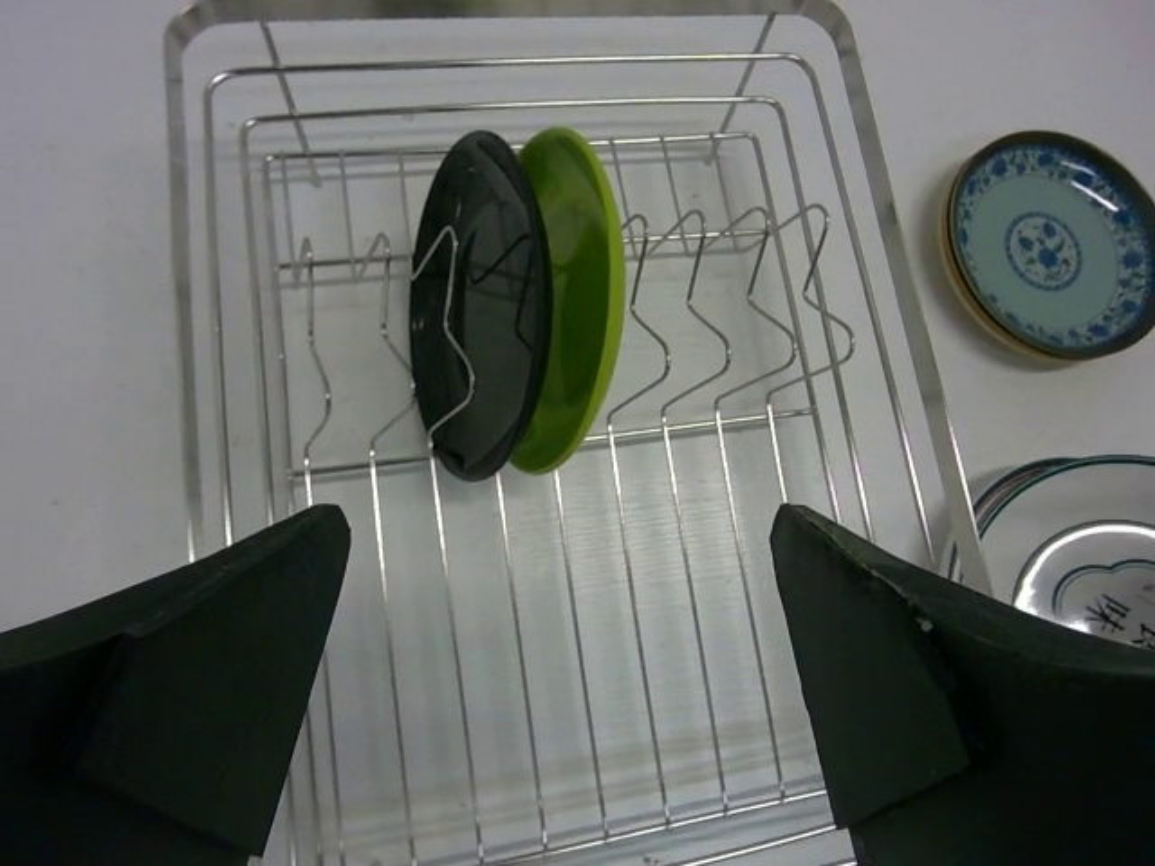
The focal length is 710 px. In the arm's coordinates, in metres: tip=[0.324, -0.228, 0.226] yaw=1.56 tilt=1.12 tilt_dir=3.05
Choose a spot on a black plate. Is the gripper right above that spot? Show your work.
Black plate: at (475, 307)
Spot straight below the gripper: (499, 561)
Offset right in the image ≈ -0.016 m
Offset up in the image ≈ 0.098 m
Image right, in the arm's axes = (cos(yaw), sin(yaw)) = (cos(1.56), sin(1.56)) = (0.011, 1.000)
Image up, in the arm's axes = (-sin(yaw), cos(yaw)) = (-1.000, 0.011)
Move = offset right · image right + offset up · image up = -0.016 · (0.011, 1.000) + 0.098 · (-1.000, 0.011) = (-0.098, -0.015) m
Goal = tip + move = (0.324, -0.228) + (-0.098, -0.015) = (0.226, -0.243) m
Length of the move = √((-0.098)² + (-0.015)²) = 0.099 m
Lined up (within 0.02 m)? 0.099 ≥ 0.02, so no
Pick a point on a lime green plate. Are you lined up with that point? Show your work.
Lime green plate: at (578, 289)
Spot straight below the gripper: (499, 561)
Offset right in the image ≈ 0.021 m
Offset up in the image ≈ 0.094 m
Image right, in the arm's axes = (cos(yaw), sin(yaw)) = (cos(1.56), sin(1.56)) = (0.011, 1.000)
Image up, in the arm's axes = (-sin(yaw), cos(yaw)) = (-1.000, 0.011)
Move = offset right · image right + offset up · image up = 0.021 · (0.011, 1.000) + 0.094 · (-1.000, 0.011) = (-0.094, 0.022) m
Goal = tip + move = (0.324, -0.228) + (-0.094, 0.022) = (0.230, -0.206) m
Length of the move = √((-0.094)² + 0.022²) = 0.097 m
Lined up (within 0.02 m)? 0.097 ≥ 0.02, so no
